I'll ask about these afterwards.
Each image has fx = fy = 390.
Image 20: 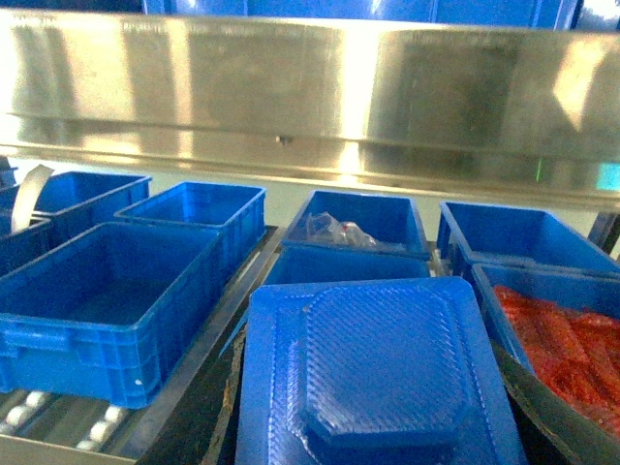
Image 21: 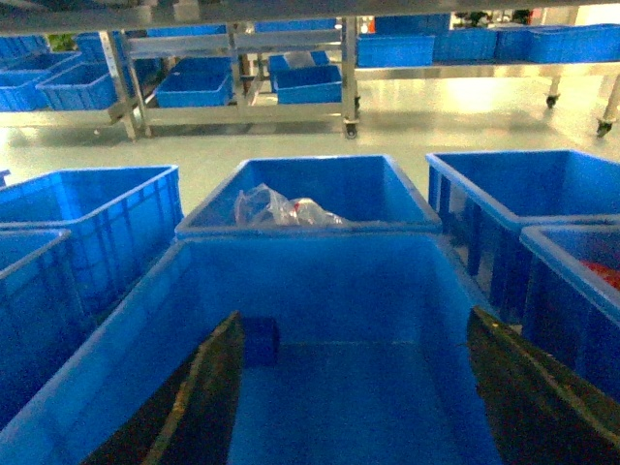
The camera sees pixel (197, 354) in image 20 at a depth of 0.738 m.
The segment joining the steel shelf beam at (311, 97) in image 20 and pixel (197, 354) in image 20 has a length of 0.624 m.
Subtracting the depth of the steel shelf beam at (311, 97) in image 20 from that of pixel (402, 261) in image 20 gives 0.650 m.
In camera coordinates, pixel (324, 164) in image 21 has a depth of 0.911 m.
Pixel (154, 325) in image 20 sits 0.629 m from the camera.
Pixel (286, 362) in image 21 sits 0.495 m from the camera.
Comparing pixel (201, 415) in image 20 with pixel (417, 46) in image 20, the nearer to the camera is pixel (201, 415) in image 20.
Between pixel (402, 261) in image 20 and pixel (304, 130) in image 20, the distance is 0.679 m.
